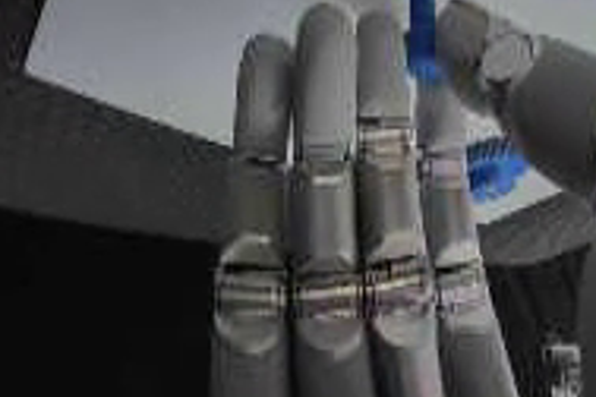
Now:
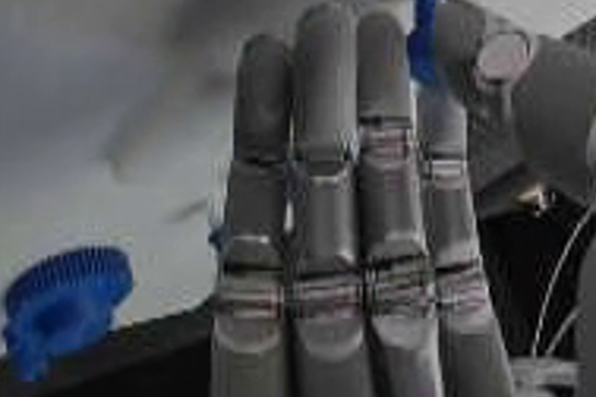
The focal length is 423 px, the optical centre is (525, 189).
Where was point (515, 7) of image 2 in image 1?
out of view
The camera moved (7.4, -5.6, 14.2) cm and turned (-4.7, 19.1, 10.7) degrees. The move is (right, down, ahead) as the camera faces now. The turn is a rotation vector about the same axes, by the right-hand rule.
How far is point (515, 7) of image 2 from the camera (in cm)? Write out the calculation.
Same point in image 1: out of view, so can't triangulate
Estimated depth ≈ 18.1 cm
